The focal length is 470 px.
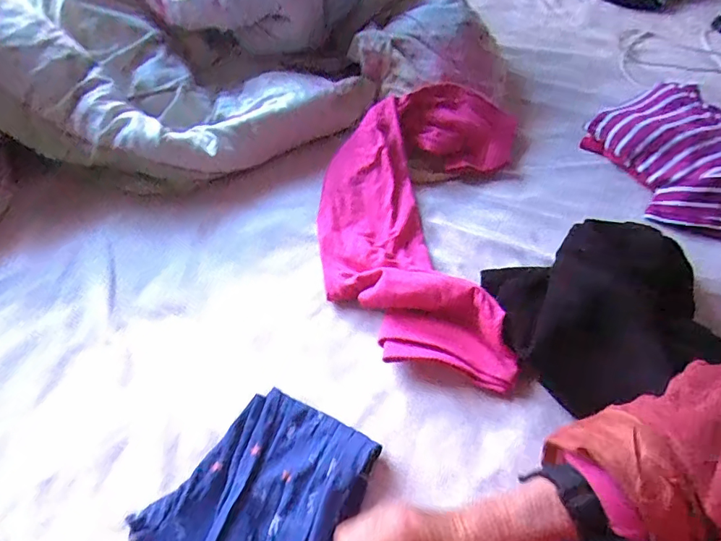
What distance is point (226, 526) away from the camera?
1.537 feet

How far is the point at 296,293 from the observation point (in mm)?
663

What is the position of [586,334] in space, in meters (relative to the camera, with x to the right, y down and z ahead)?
(0.259, 0.073, 0.539)

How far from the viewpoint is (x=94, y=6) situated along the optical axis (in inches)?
32.75

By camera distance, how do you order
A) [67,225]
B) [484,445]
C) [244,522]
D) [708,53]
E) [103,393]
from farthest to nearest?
[708,53]
[67,225]
[103,393]
[484,445]
[244,522]

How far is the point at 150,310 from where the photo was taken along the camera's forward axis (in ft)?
2.134

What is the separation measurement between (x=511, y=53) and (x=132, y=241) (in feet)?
2.905

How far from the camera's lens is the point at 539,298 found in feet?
1.765

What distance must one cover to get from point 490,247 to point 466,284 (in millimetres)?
152

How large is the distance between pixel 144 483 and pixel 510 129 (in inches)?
29.53

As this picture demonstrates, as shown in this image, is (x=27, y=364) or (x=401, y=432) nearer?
(x=401, y=432)

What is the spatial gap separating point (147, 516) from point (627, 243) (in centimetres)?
61.9

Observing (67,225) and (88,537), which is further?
(67,225)

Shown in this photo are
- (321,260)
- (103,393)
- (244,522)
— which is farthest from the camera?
(321,260)

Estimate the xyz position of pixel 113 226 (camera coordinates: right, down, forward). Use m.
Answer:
(-0.393, -0.070, 0.747)

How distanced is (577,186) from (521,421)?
1.394ft

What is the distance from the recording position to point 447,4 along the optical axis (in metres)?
0.875

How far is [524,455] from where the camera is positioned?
20.09 inches

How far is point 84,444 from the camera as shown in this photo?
53.8cm

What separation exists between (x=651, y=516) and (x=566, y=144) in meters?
0.673

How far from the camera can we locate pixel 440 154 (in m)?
0.773

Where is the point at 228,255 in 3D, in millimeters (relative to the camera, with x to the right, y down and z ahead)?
(-197, -22, 701)
